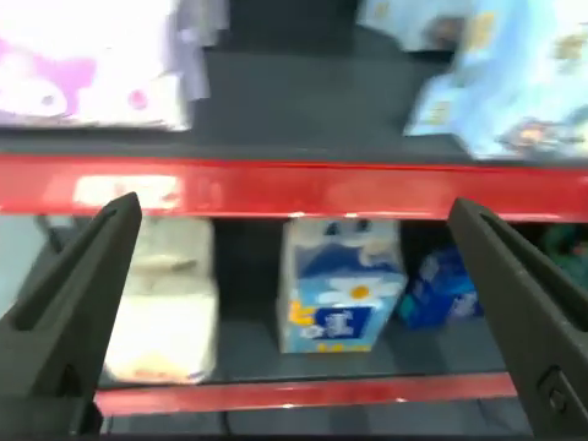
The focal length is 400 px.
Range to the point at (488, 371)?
65.4 centimeters.
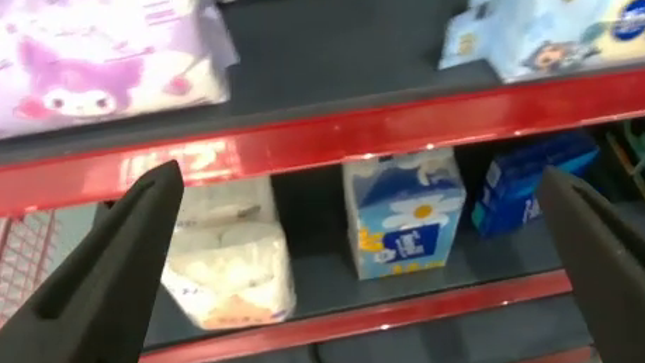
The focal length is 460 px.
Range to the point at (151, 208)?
10.5 centimeters.
